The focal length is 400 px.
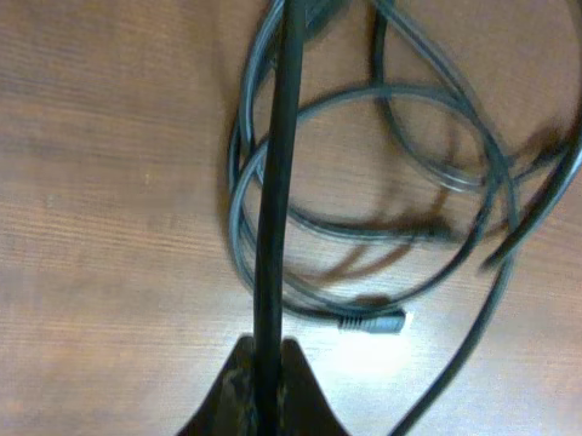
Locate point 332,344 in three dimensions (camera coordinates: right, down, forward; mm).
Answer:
(23, 71, 220)

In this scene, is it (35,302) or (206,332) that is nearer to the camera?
(35,302)

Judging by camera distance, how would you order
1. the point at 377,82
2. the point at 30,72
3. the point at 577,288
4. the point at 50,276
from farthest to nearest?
the point at 577,288, the point at 377,82, the point at 50,276, the point at 30,72

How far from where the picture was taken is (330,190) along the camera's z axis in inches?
7.63

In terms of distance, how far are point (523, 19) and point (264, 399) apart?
0.231m

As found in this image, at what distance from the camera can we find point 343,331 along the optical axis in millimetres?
221

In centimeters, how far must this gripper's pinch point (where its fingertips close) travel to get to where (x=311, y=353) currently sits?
12.9

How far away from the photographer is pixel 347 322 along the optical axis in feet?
0.720

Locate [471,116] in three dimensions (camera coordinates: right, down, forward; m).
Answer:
(0.096, -0.054, 0.213)

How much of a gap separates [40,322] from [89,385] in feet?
0.126

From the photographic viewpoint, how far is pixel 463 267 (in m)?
0.241

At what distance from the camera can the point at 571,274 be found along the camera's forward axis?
28.1cm

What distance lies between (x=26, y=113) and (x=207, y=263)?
0.093 metres

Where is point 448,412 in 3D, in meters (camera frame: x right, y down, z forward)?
(0.108, 0.134, 0.274)

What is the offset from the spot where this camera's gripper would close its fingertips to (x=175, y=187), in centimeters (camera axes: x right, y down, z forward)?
(-4.5, -4.7, 7.1)

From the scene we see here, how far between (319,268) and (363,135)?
7.0 centimetres

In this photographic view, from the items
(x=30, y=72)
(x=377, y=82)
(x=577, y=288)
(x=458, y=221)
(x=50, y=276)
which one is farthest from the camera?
(x=577, y=288)

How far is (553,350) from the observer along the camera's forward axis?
0.298 meters

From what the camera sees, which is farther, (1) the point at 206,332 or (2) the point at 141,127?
(1) the point at 206,332

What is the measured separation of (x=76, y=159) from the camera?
5.90 inches

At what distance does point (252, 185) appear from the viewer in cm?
17.9

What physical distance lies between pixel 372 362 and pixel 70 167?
19.1 centimetres

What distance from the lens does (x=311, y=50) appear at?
17.2cm

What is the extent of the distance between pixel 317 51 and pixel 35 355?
0.180m

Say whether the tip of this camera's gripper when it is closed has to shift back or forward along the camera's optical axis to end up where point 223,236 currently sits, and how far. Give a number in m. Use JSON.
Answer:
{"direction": "forward", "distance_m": 0.085}

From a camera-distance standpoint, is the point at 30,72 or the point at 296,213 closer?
the point at 30,72

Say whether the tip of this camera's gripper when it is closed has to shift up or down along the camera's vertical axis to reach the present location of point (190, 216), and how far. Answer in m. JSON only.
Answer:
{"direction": "up", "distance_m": 0.035}
